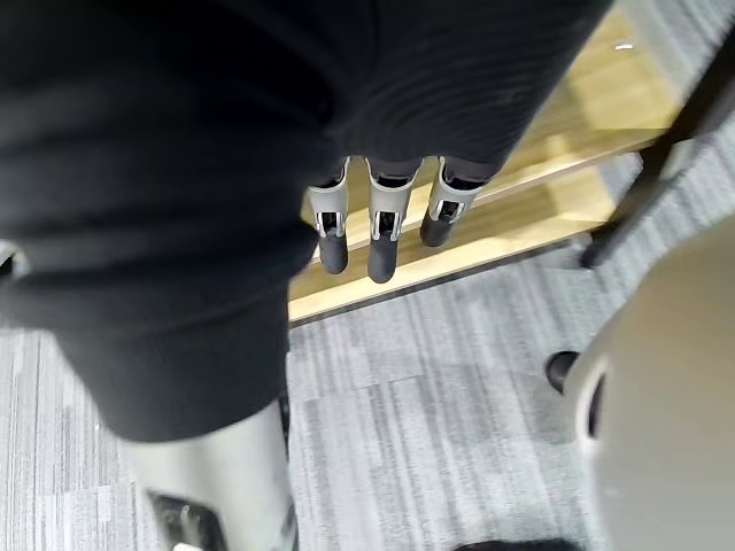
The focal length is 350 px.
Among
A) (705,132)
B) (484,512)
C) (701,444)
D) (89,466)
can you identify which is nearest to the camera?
(701,444)

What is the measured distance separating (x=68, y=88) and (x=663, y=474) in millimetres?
214

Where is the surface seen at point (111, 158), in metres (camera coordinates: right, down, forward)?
(-0.027, -0.015, 0.038)

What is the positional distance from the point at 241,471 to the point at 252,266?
0.037 meters

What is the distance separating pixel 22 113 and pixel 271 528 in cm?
7.3

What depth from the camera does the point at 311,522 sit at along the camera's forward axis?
57.1cm

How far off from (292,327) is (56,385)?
66.2 centimetres

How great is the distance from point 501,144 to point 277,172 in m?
0.054

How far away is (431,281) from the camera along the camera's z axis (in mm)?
578

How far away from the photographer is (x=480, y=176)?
0.358ft

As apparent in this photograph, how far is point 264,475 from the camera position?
0.065 metres

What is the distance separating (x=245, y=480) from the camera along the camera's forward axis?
2.44 inches

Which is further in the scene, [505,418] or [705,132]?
[505,418]

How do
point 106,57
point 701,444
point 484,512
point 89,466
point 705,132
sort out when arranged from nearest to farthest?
1. point 106,57
2. point 701,444
3. point 705,132
4. point 484,512
5. point 89,466

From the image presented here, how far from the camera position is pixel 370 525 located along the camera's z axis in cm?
54.1

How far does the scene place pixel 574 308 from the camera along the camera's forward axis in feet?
1.663

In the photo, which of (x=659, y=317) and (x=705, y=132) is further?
(x=705, y=132)

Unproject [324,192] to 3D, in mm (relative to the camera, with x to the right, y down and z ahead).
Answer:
(-11, -32, 112)

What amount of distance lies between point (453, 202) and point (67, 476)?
3.441ft

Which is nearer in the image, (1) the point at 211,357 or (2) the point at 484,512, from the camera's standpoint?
(1) the point at 211,357

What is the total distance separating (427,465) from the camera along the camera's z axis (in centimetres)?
53.1

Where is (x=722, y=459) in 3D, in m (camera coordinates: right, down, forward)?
(0.130, 0.060, 0.120)

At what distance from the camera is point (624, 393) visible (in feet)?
0.517
